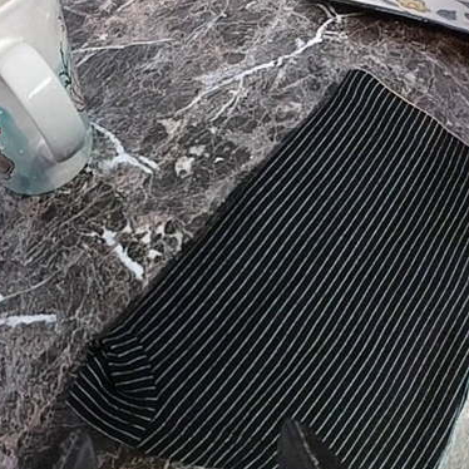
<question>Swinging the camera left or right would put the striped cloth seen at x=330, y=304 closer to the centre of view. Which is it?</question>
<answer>right</answer>
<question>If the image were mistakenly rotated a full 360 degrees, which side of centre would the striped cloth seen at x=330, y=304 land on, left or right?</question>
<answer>right</answer>
